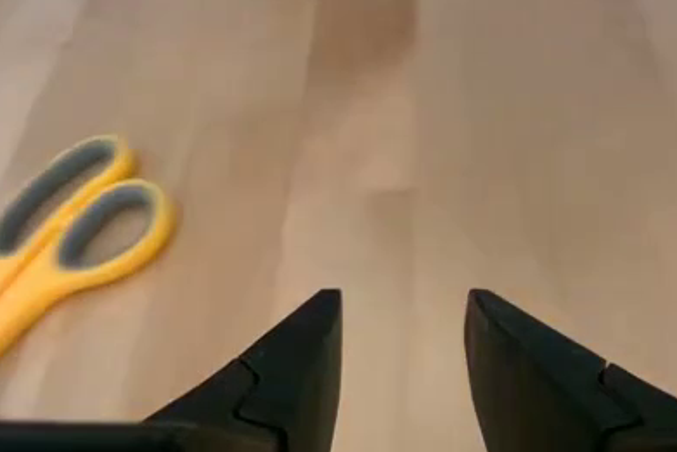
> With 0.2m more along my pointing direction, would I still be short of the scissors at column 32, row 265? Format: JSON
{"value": false}
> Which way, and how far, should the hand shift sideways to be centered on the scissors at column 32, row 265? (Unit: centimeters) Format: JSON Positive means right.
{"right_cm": -13.2}
